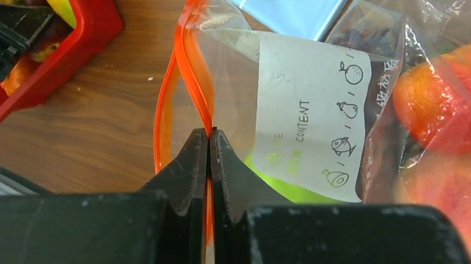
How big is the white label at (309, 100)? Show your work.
Actual size ≈ 7.8 cm
Edge pixels: (302, 186), (314, 42)
Apparent size = √((314 − 302)² + (186 − 42)²) = 144 px
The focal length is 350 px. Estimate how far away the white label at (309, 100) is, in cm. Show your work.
Depth = focal length × actual size / apparent size = 350 × 7.8 / 144 = 19.0 cm
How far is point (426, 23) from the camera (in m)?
0.258
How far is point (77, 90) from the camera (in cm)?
52.4
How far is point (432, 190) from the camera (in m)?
0.240
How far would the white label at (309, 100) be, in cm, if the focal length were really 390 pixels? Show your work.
Depth = focal length × actual size / apparent size = 390 × 7.8 / 144 = 21.1 cm
